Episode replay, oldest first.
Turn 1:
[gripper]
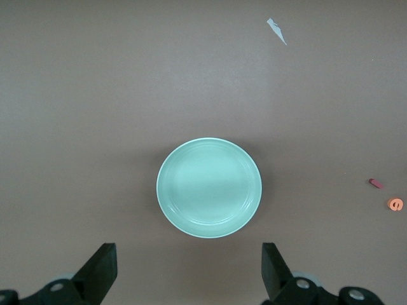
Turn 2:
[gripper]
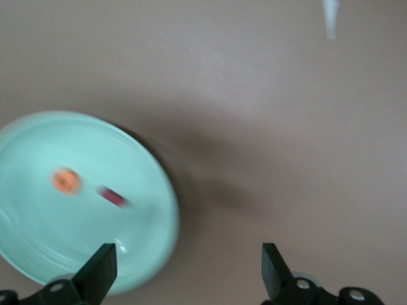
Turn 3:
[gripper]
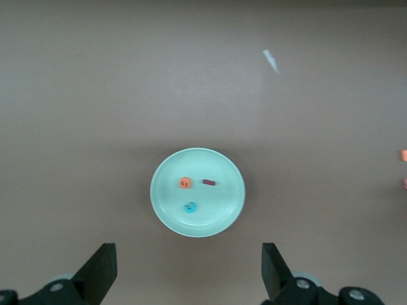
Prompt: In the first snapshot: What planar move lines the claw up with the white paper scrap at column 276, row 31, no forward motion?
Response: The horizontal and vertical correction to target the white paper scrap at column 276, row 31 is 13.7 cm right and 25.9 cm up.

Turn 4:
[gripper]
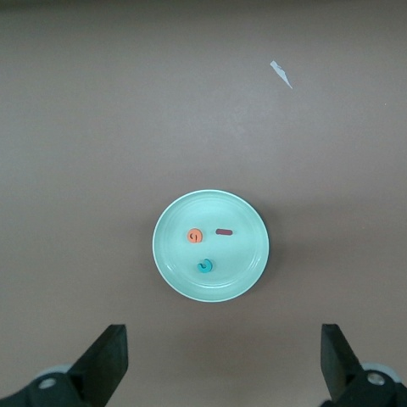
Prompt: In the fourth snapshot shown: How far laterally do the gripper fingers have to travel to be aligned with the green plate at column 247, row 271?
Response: The side offset from the fingertips to the green plate at column 247, row 271 works out to 1.3 cm right.

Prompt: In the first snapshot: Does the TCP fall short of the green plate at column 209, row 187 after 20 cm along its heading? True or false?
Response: true

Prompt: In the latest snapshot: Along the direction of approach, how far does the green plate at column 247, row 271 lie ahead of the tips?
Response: The approach-axis offset between the TCP and the green plate at column 247, row 271 is 40.8 cm.

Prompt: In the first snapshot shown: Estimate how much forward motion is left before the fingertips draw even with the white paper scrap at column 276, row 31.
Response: Looking down the gripper's axis, the fingertips are behind the white paper scrap at column 276, row 31 by 29.6 cm.

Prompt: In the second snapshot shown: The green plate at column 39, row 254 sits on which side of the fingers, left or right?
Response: Aligning the TCP with the green plate at column 39, row 254 requires a shift to the left.

